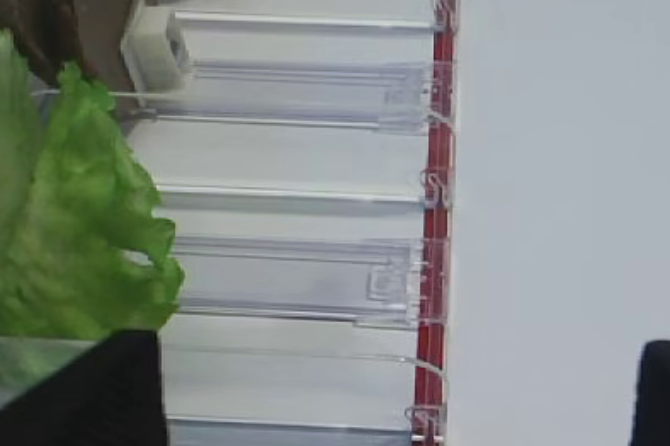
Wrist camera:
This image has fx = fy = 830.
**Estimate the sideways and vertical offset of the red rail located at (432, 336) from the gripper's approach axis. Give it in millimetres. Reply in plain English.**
The sideways and vertical offset from the gripper's axis to the red rail located at (432, 336) is 10 mm right and 92 mm down.

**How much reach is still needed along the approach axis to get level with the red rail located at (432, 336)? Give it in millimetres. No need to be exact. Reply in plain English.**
Projected onto the approach axis, the distance from the fingertips to the red rail located at (432, 336) comes to 167 mm.

